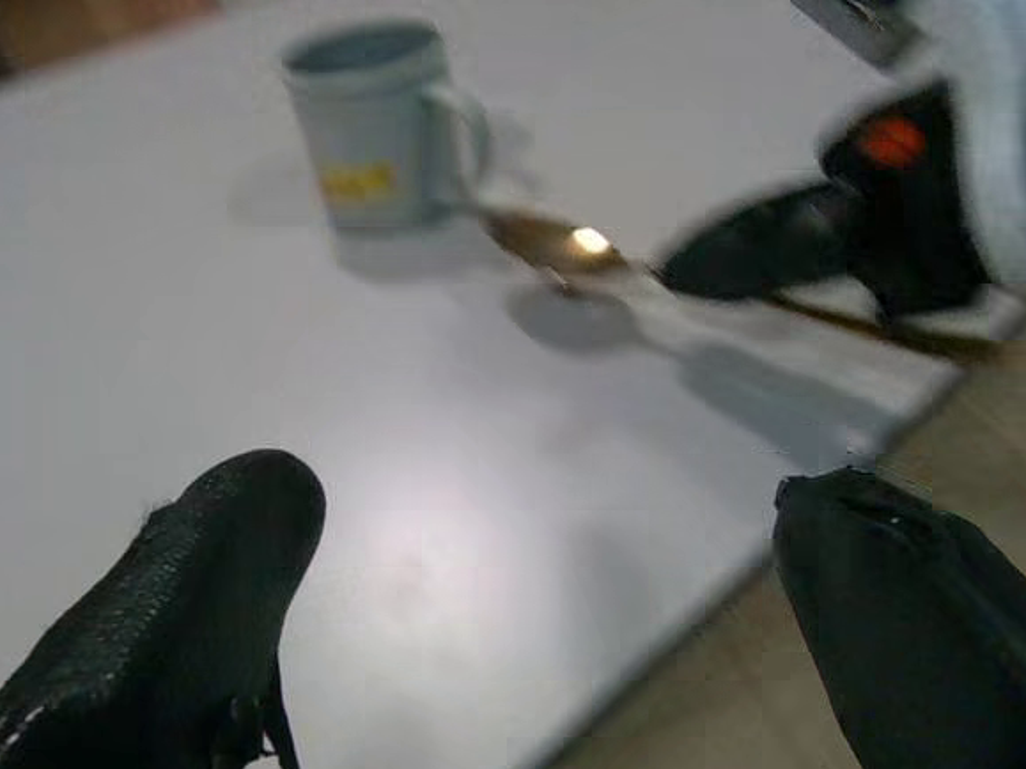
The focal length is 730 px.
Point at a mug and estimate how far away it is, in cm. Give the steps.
Pixel: (381, 114)
Edge pixels: (308, 148), (470, 96)
Size in the image = √((470 − 308)² + (148 − 96)²) = 170 px
Actual size ≈ 7.7 cm
Distance = focal length × actual size ÷ size in the image = 730 × 7.7 ÷ 170 = 33.1 cm
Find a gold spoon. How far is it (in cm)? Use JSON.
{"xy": [562, 248], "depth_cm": 27.1}
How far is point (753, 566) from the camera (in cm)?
21.2
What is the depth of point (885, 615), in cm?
7.5
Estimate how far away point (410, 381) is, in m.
0.278
